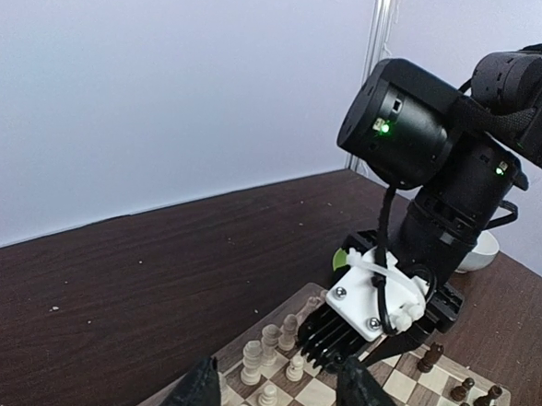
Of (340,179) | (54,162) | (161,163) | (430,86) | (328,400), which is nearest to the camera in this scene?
(430,86)

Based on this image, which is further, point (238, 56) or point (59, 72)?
point (238, 56)

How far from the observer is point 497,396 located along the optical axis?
19.7 cm

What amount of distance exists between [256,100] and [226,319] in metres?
0.44

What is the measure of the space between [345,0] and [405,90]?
64.0 cm

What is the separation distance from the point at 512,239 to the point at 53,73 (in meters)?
0.94

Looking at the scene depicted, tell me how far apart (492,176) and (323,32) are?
0.60 metres

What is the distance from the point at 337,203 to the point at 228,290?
344mm

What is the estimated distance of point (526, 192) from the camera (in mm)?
523

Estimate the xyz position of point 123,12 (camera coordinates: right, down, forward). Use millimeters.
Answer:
(-228, -296, 383)

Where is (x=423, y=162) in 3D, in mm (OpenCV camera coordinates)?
(90, -24, 167)

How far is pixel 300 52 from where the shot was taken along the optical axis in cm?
62.3

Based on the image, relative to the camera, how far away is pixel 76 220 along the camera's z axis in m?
0.47

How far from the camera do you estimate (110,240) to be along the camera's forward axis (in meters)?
0.44

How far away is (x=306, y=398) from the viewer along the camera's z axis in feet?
0.77

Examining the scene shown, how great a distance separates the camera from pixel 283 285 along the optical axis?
40.1 centimetres

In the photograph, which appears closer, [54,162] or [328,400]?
[328,400]

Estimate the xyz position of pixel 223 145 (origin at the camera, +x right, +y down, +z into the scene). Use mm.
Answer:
(-95, -114, 608)

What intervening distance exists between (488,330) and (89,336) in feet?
1.68

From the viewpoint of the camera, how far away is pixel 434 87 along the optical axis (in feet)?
0.52

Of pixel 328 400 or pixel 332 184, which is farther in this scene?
pixel 332 184

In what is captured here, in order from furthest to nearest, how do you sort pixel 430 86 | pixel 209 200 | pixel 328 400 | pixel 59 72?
pixel 209 200
pixel 59 72
pixel 328 400
pixel 430 86

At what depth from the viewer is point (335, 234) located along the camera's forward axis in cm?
53.1
